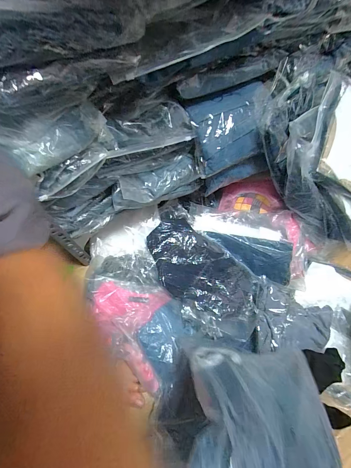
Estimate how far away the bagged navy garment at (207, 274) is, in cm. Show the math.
Endpoints: (150, 233), (254, 336)
Real size ≈ 35.2 cm
Apparent size = √((254 - 150)² + (336 - 233)²) = 146 px
Focal length ≈ 240 px
Distance from the camera = focal length · real size / apparent size = 240 · 35.2 / 146 = 57.9 cm
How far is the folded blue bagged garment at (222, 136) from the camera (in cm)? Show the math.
Endpoints: (191, 123), (267, 94)
Real size ≈ 17.1 cm
Apparent size = √((267 - 191)² + (123 - 94)²) = 81 px
Distance from the camera = focal length · real size / apparent size = 240 · 17.1 / 81 = 50.7 cm
